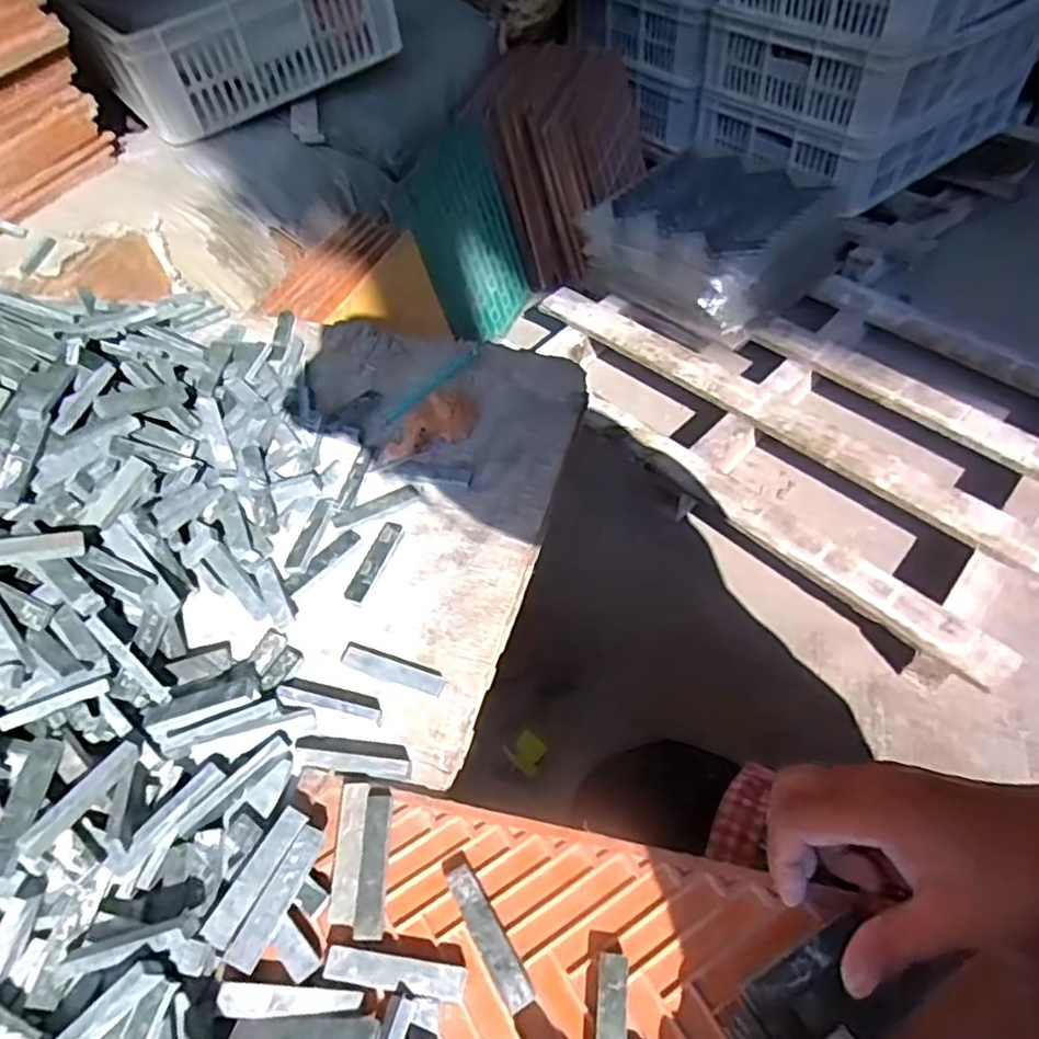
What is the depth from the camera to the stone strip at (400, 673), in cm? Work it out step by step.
Edges: (342, 653), (443, 689)
True size parallel to the image plane ~ 6.1 cm
Apparent size = sqrt((443 - 342)**2 + (689 - 653)**2) = 107 px
Focal length ~ 710 px
Distance = focal length * true size / apparent size = 710 * 6.1 / 107 = 40.5 cm
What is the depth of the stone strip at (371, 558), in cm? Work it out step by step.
Edges: (397, 523), (351, 601)
True size parallel to the image plane ~ 5.9 cm
Apparent size = sqrt((397 - 351)**2 + (601 - 523)**2) = 91 px
Distance = focal length * true size / apparent size = 710 * 5.9 / 91 = 46.0 cm
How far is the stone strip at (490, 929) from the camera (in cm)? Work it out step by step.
Edges: (453, 865), (525, 1009)
True size parallel to the image plane ~ 7.4 cm
Apparent size = sqrt((525 - 453)**2 + (1009 - 865)**2) = 161 px
Distance = focal length * true size / apparent size = 710 * 7.4 / 161 = 32.6 cm
